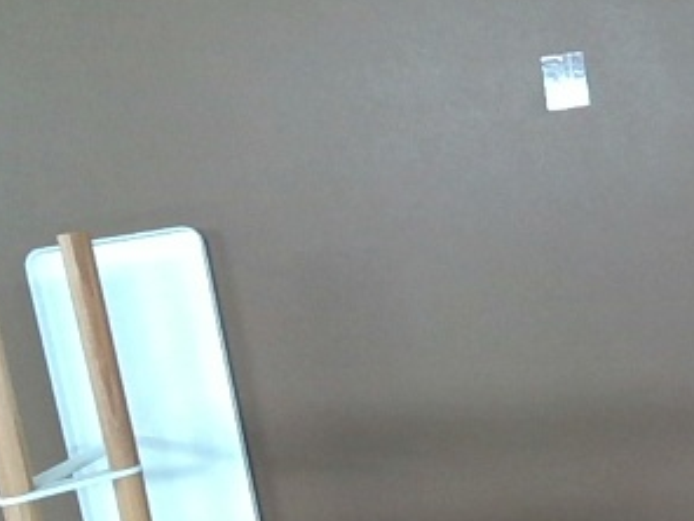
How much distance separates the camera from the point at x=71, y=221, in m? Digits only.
0.570
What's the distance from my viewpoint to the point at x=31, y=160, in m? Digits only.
0.573
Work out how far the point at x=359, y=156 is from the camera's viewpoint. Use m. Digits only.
0.539
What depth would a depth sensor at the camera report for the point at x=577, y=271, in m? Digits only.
0.519
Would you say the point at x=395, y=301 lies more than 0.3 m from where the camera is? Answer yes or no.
yes
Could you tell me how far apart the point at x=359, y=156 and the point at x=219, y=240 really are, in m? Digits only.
0.096
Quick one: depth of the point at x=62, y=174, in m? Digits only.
0.570
